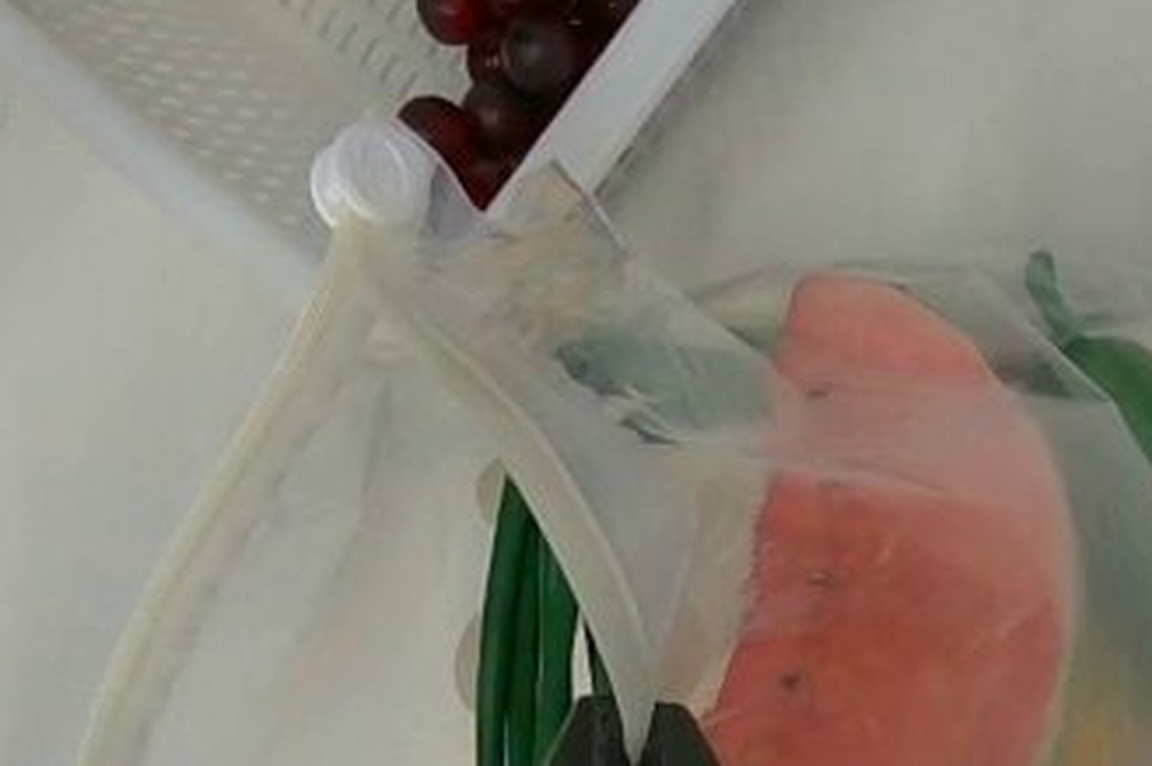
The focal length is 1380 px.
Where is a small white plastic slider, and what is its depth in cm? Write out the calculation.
Location: (376, 173)
Edges: (313, 173), (435, 173)
Span in pixels = 435 - 313 = 122 px
Physical span: about 1.7 cm
Depth = focal length * physical span / span in pixels = 1380 * 1.7 / 122 = 19.2 cm
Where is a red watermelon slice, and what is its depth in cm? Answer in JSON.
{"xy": [884, 725], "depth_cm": 23.9}
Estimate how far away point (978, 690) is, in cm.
24.1
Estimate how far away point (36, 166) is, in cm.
47.7
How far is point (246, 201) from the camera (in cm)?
32.8
